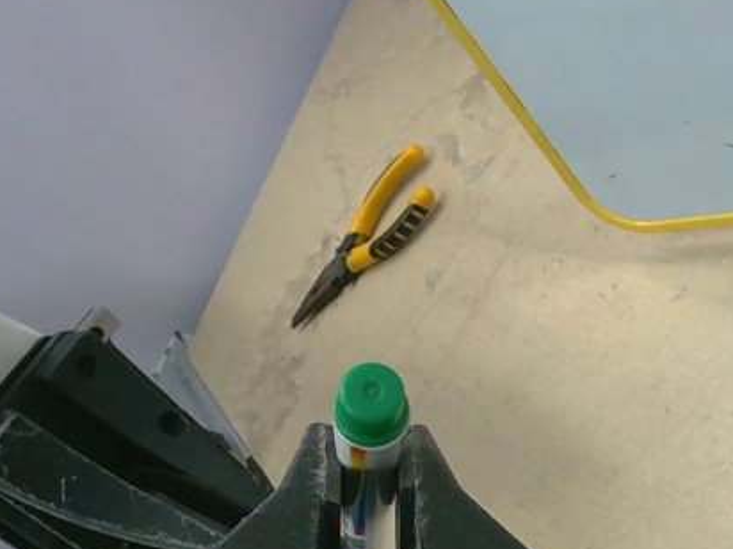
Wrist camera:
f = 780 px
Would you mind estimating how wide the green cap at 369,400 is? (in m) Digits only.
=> 0.010
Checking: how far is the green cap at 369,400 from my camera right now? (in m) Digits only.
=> 0.108
